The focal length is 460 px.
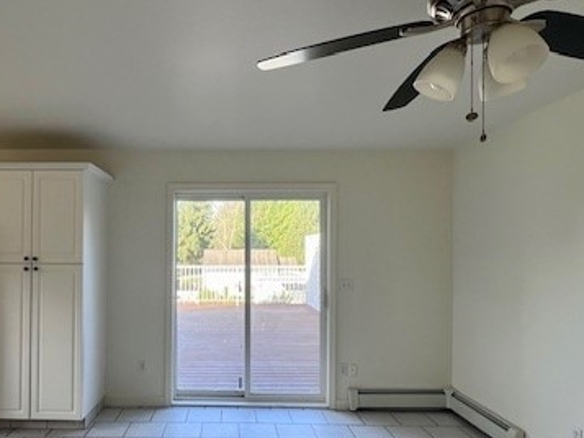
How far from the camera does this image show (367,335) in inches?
172

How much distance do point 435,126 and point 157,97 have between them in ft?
7.11

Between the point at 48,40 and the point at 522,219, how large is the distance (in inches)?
128

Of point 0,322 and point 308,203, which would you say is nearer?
point 0,322

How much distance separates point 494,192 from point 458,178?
61cm

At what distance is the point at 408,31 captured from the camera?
1414 millimetres

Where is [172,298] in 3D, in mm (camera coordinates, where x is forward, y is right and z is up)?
(4124, -1136, -753)

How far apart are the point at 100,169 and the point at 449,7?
3.33 metres

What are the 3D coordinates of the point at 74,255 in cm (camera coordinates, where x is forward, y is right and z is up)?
(342, -175, -30)

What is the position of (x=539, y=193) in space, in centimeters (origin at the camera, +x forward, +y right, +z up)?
(341, 162, 15)

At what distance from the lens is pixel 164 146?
4.02m

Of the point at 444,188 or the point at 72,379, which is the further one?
the point at 444,188

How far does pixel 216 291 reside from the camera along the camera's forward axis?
171 inches

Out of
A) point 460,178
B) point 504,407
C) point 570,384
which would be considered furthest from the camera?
point 460,178

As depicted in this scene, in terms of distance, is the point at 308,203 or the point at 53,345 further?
the point at 308,203

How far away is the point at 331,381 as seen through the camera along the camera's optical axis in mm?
4293

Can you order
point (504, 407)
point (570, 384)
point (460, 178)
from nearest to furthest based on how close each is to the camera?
point (570, 384), point (504, 407), point (460, 178)

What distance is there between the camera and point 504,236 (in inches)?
149

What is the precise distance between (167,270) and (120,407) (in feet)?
4.42

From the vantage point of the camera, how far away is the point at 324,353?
14.3 ft

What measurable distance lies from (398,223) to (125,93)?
280 cm

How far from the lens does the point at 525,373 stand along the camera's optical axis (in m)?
3.43

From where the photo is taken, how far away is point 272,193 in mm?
4426
